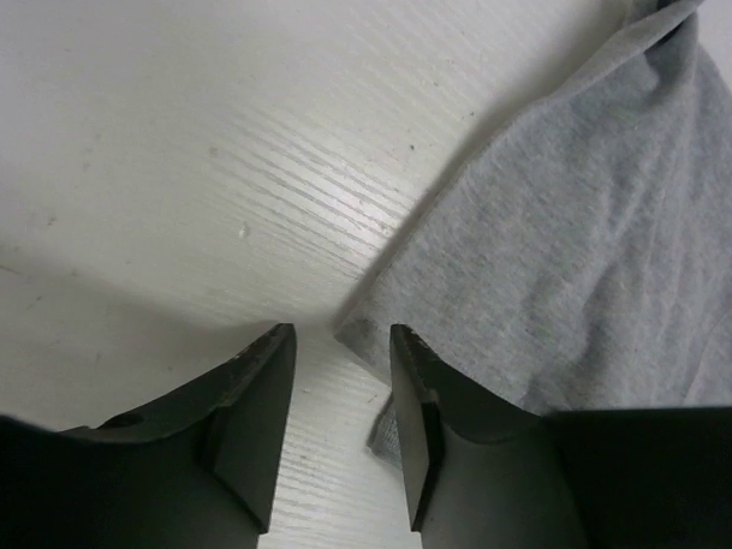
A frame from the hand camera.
**how far is point [702, 473] from point [445, 524] in real life
A. 4.3 cm B. 16.7 cm C. 8.5 cm D. 33.0 cm**
A. 4.3 cm

**I need the depth offset of point [362, 258] relative to point [700, 531], please.
A. 13.0 cm B. 47.3 cm C. 30.8 cm D. 20.0 cm**
A. 13.0 cm

**Is point [283, 299] more distant from the camera than 20 cm?
A. No B. Yes**
A. No

